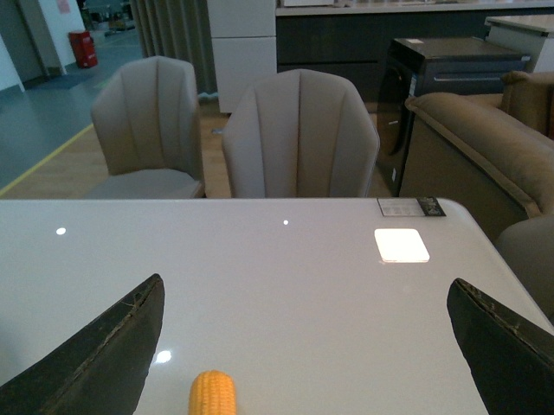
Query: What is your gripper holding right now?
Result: Nothing is being held between the gripper's fingers.
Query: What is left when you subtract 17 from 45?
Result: Subtracting 17 from 45 leaves 28.
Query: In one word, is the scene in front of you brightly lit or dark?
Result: Bright
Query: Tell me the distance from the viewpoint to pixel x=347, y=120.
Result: 0.981 metres
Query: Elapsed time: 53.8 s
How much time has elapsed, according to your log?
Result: 53.8 seconds
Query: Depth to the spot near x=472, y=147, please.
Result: 1.236 metres
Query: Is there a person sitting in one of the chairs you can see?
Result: No, the chairs in view are empty.
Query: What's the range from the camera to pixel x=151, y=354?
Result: 0.091 metres
